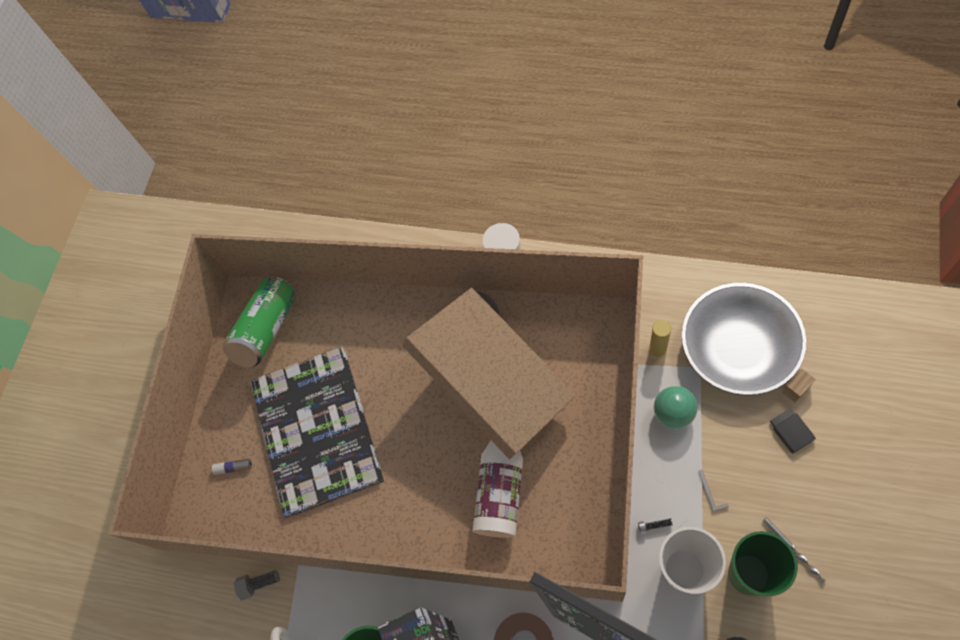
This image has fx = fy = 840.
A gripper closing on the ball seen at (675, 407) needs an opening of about 2.1 inches.
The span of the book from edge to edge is 5.3 inches.
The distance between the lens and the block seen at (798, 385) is 41.1 inches.
